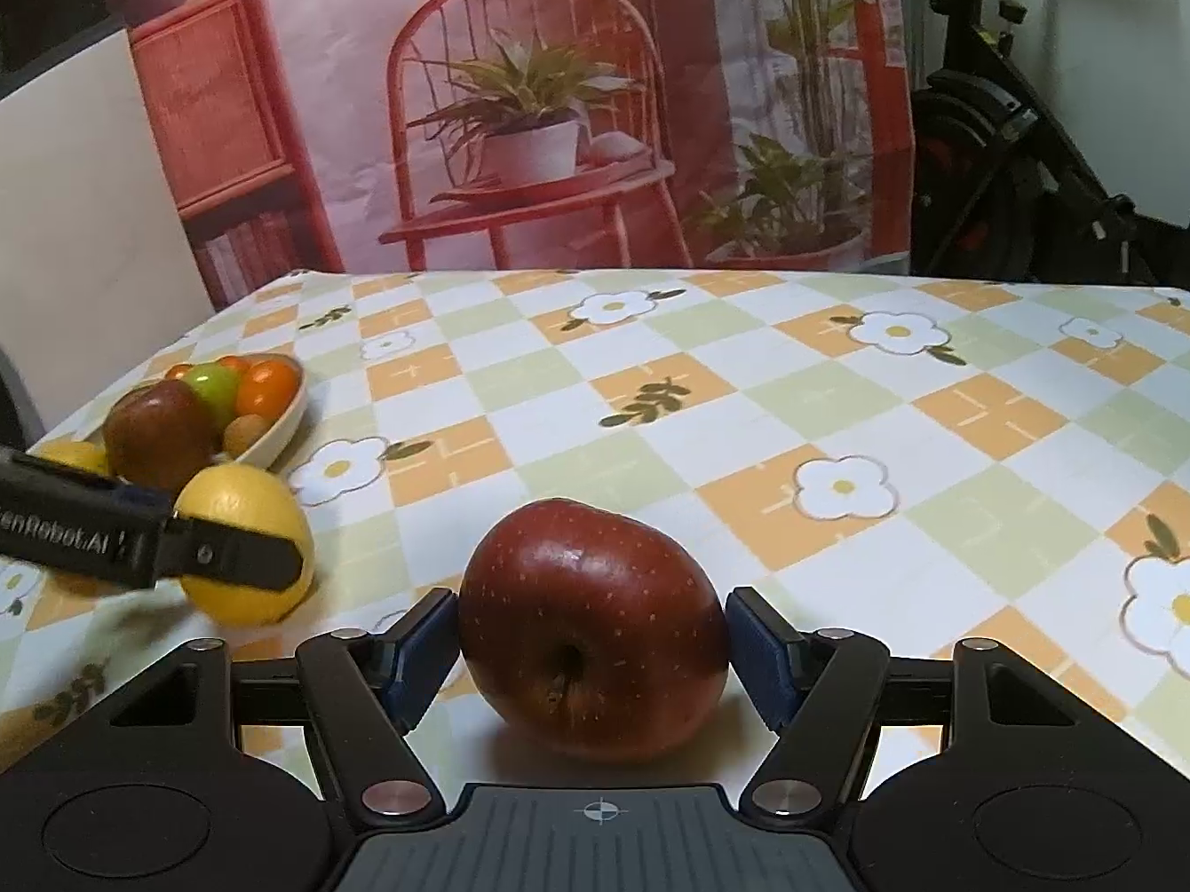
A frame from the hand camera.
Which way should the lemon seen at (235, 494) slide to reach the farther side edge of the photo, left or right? Right
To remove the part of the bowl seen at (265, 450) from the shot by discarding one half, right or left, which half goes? Left
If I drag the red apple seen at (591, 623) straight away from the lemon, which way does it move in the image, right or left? Right
